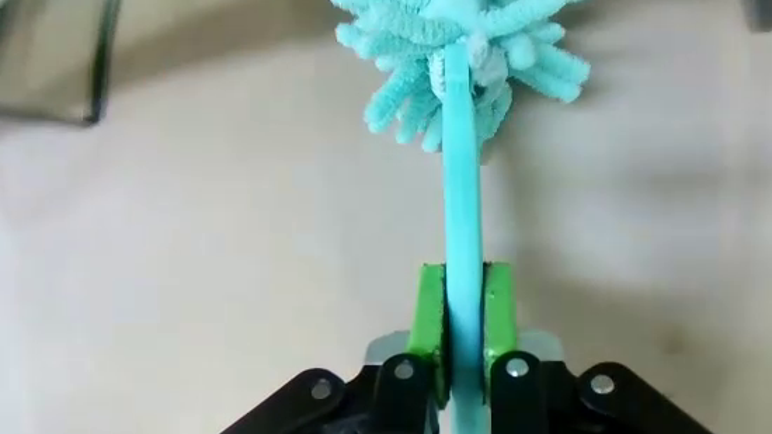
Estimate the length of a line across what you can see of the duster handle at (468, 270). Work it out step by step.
Actual size: about 1.0 cm
Opposite edges: (444, 271), (484, 270)
Apparent size = sqrt((484 - 444)^2 + (271 - 270)^2) = 40 px
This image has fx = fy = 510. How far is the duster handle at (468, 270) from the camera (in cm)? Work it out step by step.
Distance = focal length * actual size / apparent size = 510 * 1.0 / 40 = 12.8 cm
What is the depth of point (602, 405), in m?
0.089
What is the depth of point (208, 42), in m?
0.260
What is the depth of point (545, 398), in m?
0.094
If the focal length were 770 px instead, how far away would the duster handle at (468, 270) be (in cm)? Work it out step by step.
Distance = focal length * actual size / apparent size = 770 * 1.0 / 40 = 19.2 cm
